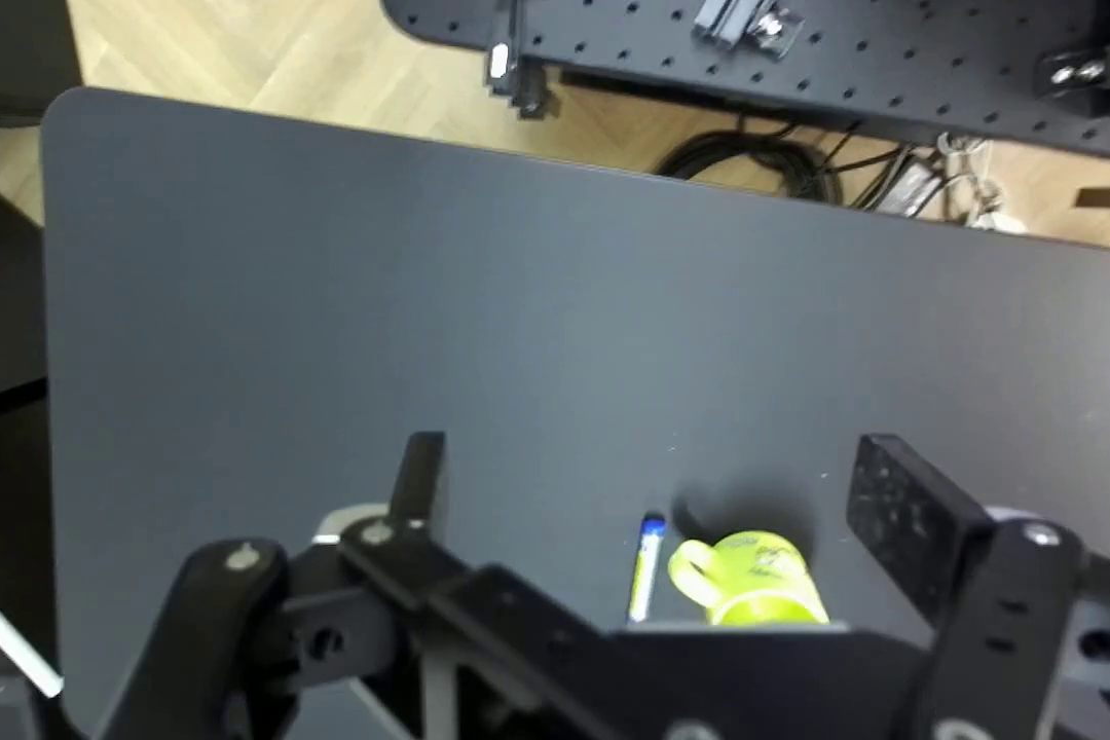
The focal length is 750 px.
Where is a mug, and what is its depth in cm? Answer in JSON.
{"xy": [743, 577], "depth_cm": 56.4}
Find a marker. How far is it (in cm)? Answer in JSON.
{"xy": [653, 525], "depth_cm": 63.0}
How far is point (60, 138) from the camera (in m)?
0.639
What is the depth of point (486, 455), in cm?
65.3
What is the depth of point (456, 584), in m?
0.096
